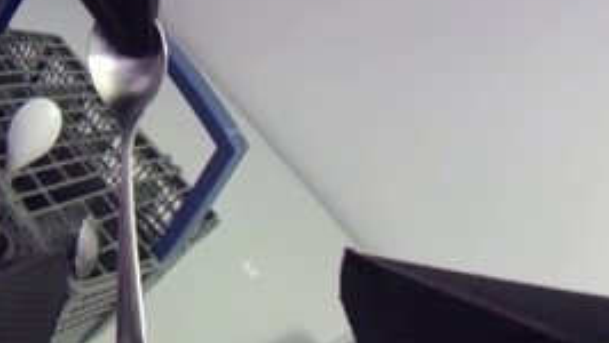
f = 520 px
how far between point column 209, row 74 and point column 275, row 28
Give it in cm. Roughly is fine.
15 cm
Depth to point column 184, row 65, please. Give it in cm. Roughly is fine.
28 cm
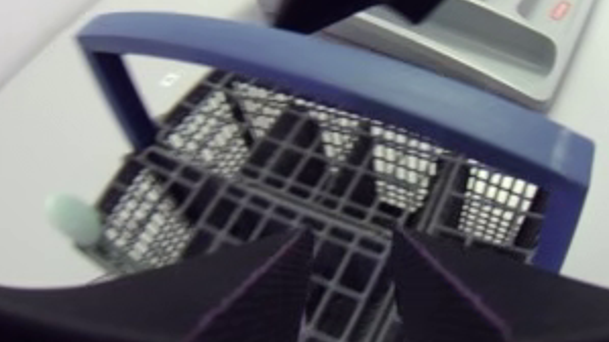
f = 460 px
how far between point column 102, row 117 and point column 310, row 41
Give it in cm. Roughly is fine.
40 cm
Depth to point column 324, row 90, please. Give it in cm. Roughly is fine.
12 cm
